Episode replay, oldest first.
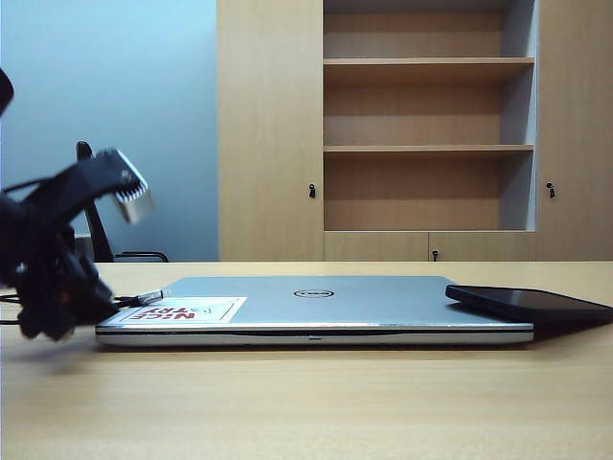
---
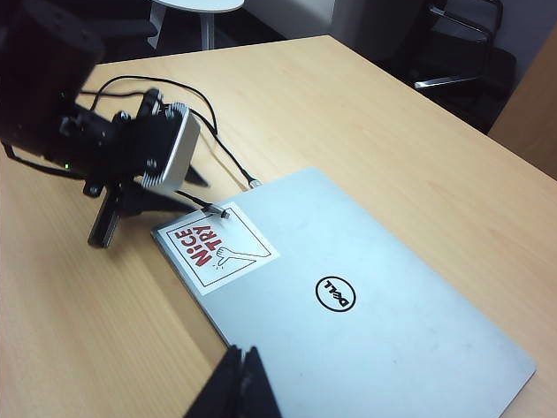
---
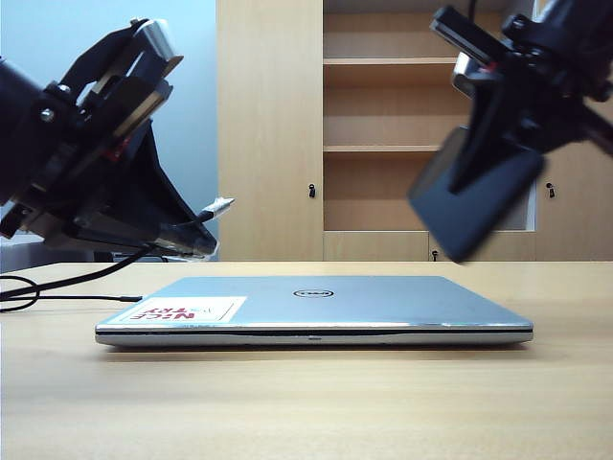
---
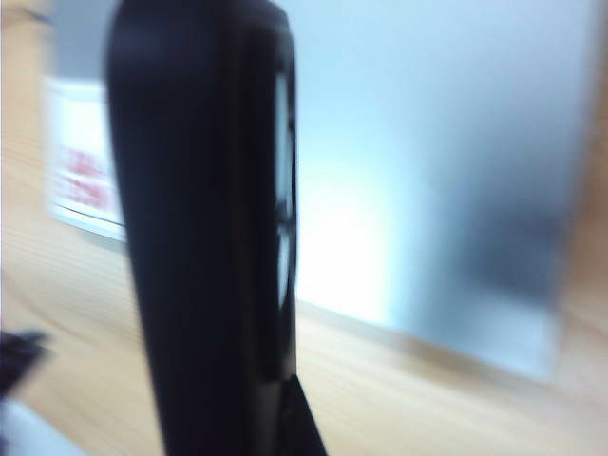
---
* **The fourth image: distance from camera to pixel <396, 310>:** 18.7 cm.
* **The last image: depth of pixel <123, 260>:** 31.3 cm.
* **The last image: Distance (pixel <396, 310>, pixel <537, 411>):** 7.0 cm.
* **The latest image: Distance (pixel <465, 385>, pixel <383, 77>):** 13.9 cm.
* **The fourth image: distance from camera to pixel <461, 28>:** 16.2 cm.
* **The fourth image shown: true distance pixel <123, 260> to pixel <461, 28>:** 26.3 cm.
